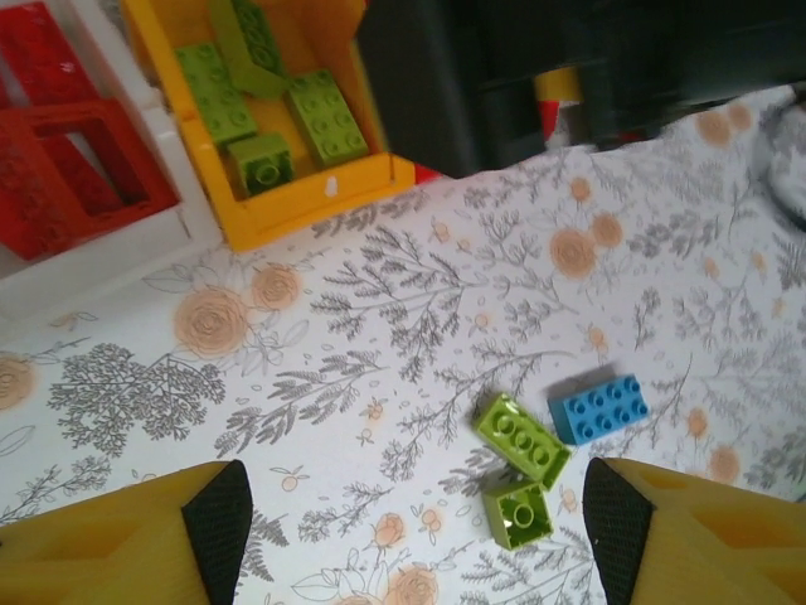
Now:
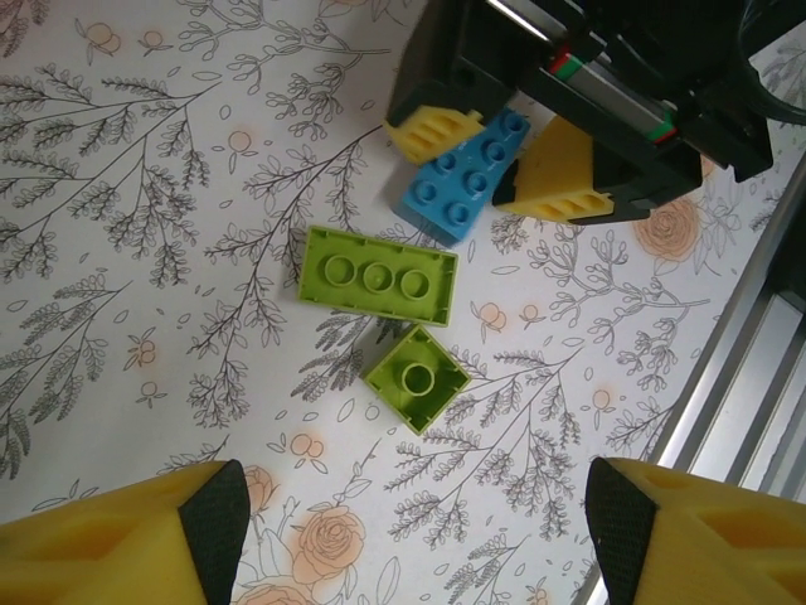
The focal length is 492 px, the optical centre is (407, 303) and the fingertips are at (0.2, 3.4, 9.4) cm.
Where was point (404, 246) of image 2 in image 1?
[546, 430]
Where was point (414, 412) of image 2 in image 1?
[513, 535]
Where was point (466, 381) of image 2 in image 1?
[550, 532]
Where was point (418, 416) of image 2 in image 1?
[515, 539]
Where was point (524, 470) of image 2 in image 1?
out of view
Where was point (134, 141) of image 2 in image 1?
[429, 292]
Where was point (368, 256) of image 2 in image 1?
[522, 425]
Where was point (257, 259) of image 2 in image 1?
[459, 391]
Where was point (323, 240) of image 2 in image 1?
[502, 402]
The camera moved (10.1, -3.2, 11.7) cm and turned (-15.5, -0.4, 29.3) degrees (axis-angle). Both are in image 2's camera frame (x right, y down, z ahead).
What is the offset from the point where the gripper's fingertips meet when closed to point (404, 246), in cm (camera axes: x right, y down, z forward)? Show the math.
Match in image 1: (546, 430)
Lens distortion: small
Corrected for the turn = (546, 430) rotated by (15.5, 0.4, -29.3) degrees = (559, 216)
Shift in x = 559 - 404 = 155 px
Pixels from centre = 559 - 407 = 152 px
Depth = (focal length * move right - pixels from centre * move ahead) / shift = (492 * 10.1 - 152 * 11.7) / 155 = (4969.2 - 1778.4) / 155 = 3190.8 / 155 = 20.6 cm
Right of the camera = (x - centre x) * depth / focal length = (404 - 407) * 20.6 / 492 = -0.1 cm
Down from the camera = (y - centre y) * depth / focal length = (246 - 303) * 20.6 / 492 = -2.4 cm
From the fingertips = (right, down, depth) - fingertips = (-0.1, -2.4, 20.6) - (0.2, 3.4, 9.4) = (-0.3, -5.8, 11.2) cm
Between the fingers? no
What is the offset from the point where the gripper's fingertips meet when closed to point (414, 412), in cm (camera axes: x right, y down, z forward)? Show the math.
Match in image 1: (513, 535)
Lens distortion: small
Corrected for the turn = (513, 535) rotated by (15.5, 0.4, -29.3) degrees = (571, 318)
Shift in x = 571 - 414 = 157 px
Pixels from centre = 571 - 407 = 164 px
Depth = (focal length * move right - pixels from centre * move ahead) / shift = (492 * 10.1 - 164 * 11.7) / 157 = (4969.2 - 1918.8) / 157 = 3050.4 / 157 = 19.4 cm
Right of the camera = (x - centre x) * depth / focal length = (414 - 407) * 19.4 / 492 = 0.3 cm
Down from the camera = (y - centre y) * depth / focal length = (412 - 303) * 19.4 / 492 = 4.3 cm
From the fingertips = (right, down, depth) - fingertips = (0.3, 4.3, 19.4) - (0.2, 3.4, 9.4) = (0.1, 0.9, 10.0) cm
Between the fingers? no
